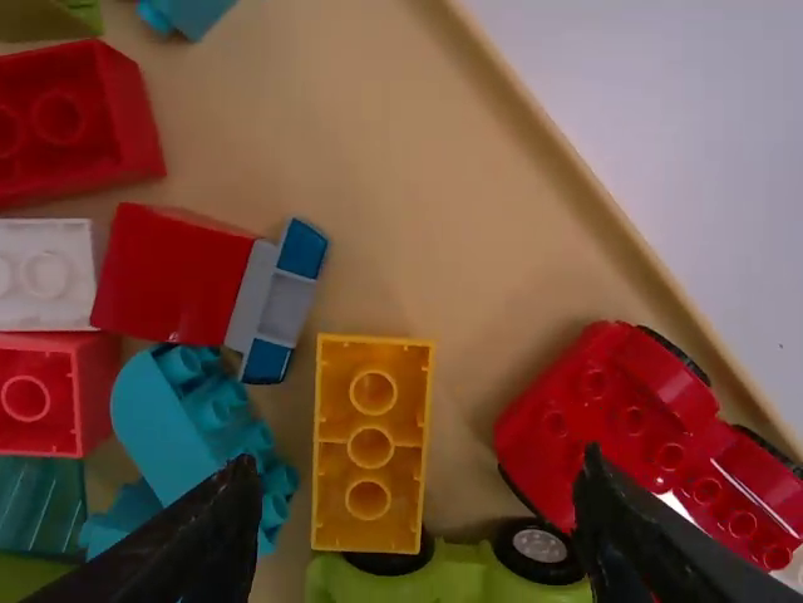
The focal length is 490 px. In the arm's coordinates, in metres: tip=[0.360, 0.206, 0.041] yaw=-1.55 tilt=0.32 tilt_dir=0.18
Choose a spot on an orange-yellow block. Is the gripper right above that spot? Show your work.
Orange-yellow block: at (372, 380)
Going straight down, the gripper lands at: (422, 411)
Error right in the image ≈ -0.014 m
Error up in the image ≈ 0.008 m
Image right, in the arm's axes = (cos(yaw), sin(yaw)) = (cos(-1.55), sin(-1.55)) = (0.021, -1.000)
Image up, in the arm's axes = (-sin(yaw), cos(yaw)) = (1.000, 0.021)
Move = error right × image right + error up × image up = -0.014 × (0.021, -1.000) + 0.008 × (1.000, 0.021) = (0.008, 0.014) m
New position = tip + move = (0.360, 0.206) + (0.008, 0.014) = (0.368, 0.220) m
Distance to move = √(0.008² + 0.014²) = 0.016 m
Lined up (within 0.02 m)? 0.016 < 0.02, so yes
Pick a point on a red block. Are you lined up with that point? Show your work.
Red block: at (79, 132)
Going straight down, the gripper lands at: (422, 411)
Error right in the image ≈ -0.083 m
Error up in the image ≈ 0.074 m
Image right, in the arm's axes = (cos(yaw), sin(yaw)) = (cos(-1.55), sin(-1.55)) = (0.021, -1.000)
Image up, in the arm's axes = (-sin(yaw), cos(yaw)) = (1.000, 0.021)
Move = error right × image right + error up × image up = -0.083 × (0.021, -1.000) + 0.074 × (1.000, 0.021) = (0.072, 0.085) m
New position = tip + move = (0.360, 0.206) + (0.072, 0.085) = (0.432, 0.291) m
Distance to move = √(0.072² + 0.085²) = 0.111 m
Lined up (within 0.02 m)? 0.111 ≥ 0.02, so no
